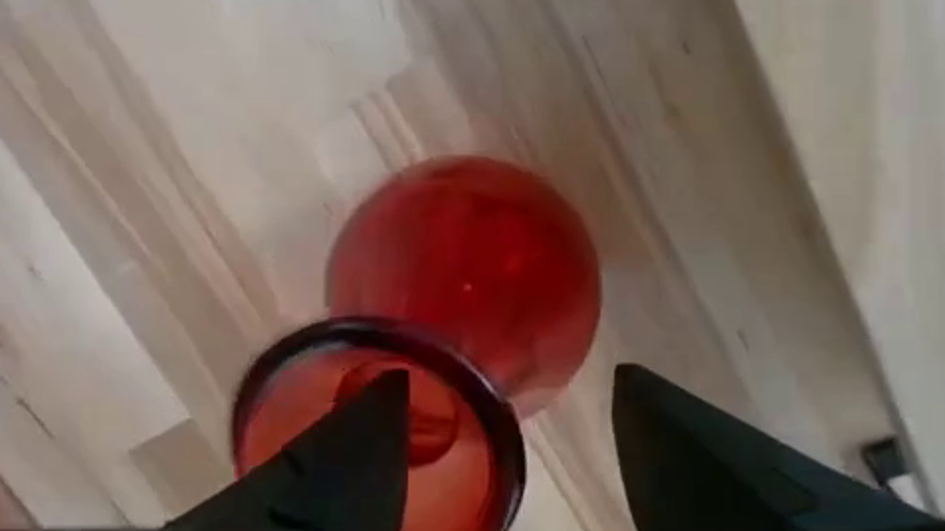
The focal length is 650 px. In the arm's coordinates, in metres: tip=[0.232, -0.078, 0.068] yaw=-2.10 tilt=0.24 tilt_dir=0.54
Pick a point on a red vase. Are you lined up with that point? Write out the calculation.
Red vase: at (464, 286)
Spot straight below the gripper: (513, 393)
Gap right in the picture ≈ -0.012 m
Gap up in the picture ≈ 0.013 m
Picture right, in the arm's axes = (cos(yaw), sin(yaw)) = (cos(-2.10), sin(-2.10)) = (-0.505, -0.863)
Picture up, in the arm's axes = (-sin(yaw), cos(yaw)) = (0.863, -0.505)
Move = gap right · picture right + gap up · picture up = -0.012 · (-0.505, -0.863) + 0.013 · (0.863, -0.505) = (0.017, 0.004) m
Goal = tip + move = (0.232, -0.078) + (0.017, 0.004) = (0.249, -0.074) m
Distance to move = √(0.017² + 0.004²) = 0.017 m
Lined up (within 0.02 m)? 0.017 < 0.02, so yes
